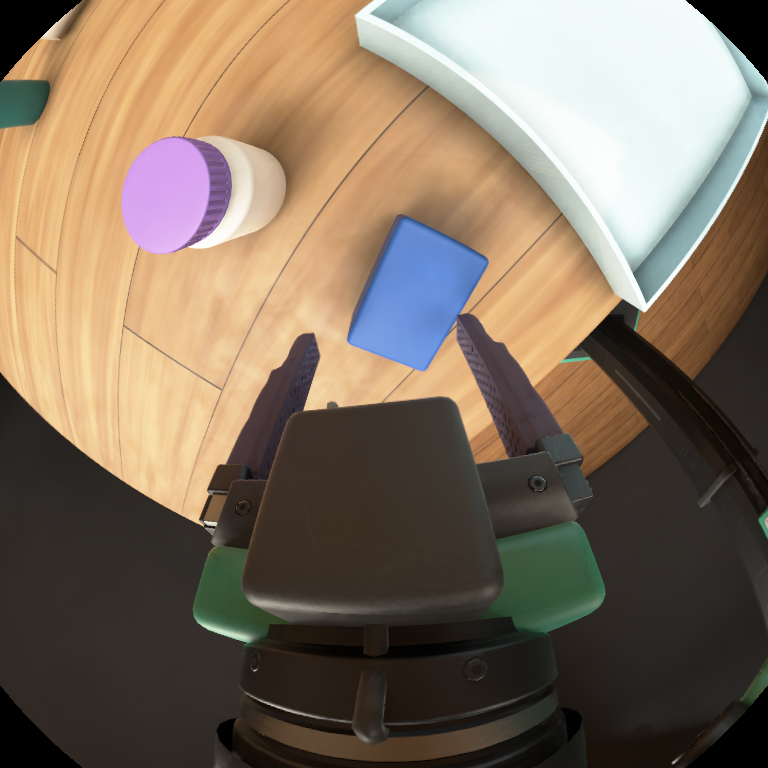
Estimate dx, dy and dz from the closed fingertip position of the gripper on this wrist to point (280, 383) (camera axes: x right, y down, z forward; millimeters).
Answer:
(-46, 28, -45)

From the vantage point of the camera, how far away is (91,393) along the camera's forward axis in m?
0.28

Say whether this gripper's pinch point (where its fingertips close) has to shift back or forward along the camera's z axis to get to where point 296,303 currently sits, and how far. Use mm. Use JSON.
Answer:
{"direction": "forward", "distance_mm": 57}

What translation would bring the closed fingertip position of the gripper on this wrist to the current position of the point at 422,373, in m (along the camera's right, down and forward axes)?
(0.033, 0.018, 0.097)

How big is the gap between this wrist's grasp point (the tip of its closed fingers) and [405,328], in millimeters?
23

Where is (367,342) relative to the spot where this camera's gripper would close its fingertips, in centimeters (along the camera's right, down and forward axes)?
(-1.2, 0.1, 2.3)

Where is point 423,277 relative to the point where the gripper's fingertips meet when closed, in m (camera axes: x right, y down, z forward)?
(0.022, -0.035, -0.002)

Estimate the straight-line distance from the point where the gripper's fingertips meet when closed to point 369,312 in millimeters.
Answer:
22

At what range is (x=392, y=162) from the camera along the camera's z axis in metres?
0.16

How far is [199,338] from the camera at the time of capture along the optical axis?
0.24 m

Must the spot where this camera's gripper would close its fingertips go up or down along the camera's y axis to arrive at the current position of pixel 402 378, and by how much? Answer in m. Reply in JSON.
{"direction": "down", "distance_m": 0.023}

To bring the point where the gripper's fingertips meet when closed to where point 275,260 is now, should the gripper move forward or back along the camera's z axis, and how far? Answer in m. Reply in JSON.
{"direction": "forward", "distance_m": 0.036}

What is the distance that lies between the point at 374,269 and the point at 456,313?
0.195 feet

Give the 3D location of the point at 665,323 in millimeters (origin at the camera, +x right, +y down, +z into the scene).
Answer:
(1437, -309, 989)

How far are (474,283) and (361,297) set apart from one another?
0.253ft

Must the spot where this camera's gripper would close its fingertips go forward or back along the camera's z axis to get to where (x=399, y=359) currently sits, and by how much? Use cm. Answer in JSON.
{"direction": "forward", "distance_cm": 3.1}

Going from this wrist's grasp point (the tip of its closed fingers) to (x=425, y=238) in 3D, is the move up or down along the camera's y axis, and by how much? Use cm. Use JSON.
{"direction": "up", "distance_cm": 5.4}

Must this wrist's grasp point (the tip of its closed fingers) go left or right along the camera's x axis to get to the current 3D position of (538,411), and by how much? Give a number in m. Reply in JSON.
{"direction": "right", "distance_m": 0.049}

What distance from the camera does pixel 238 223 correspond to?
0.13 m

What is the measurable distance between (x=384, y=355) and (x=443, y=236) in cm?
8.6
